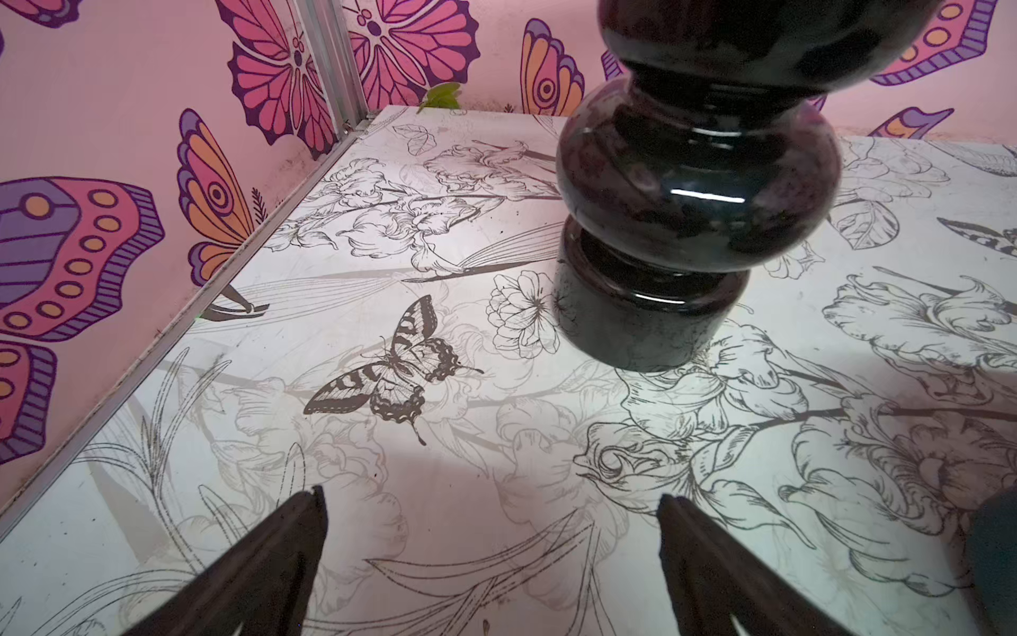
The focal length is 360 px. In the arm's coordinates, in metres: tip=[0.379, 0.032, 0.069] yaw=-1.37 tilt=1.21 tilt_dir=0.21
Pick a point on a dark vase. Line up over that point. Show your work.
Dark vase: at (701, 155)
Spot straight below the gripper: (494, 562)
Gap right in the image ≈ 0.070 m
Gap up in the image ≈ 0.086 m
Image right, in the arm's axes = (cos(yaw), sin(yaw)) = (cos(-1.37), sin(-1.37)) = (0.199, -0.980)
Image up, in the arm's axes = (-sin(yaw), cos(yaw)) = (0.980, 0.199)
Move = gap right * image right + gap up * image up = 0.070 * (0.199, -0.980) + 0.086 * (0.980, 0.199) = (0.098, -0.051) m
Target = tip + move = (0.379, 0.032) + (0.098, -0.051) = (0.477, -0.019) m
Length of the move = sqrt(0.098^2 + (-0.051)^2) = 0.110 m
Lined up before the move (within 0.02 m)? 0.110 >= 0.02, so no
